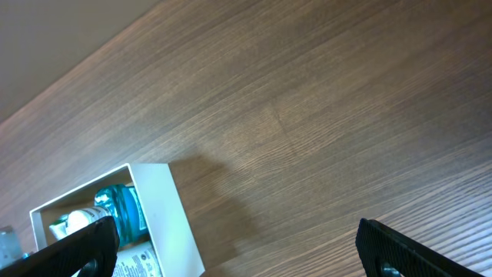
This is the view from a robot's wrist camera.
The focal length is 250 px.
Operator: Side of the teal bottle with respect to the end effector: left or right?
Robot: Left.
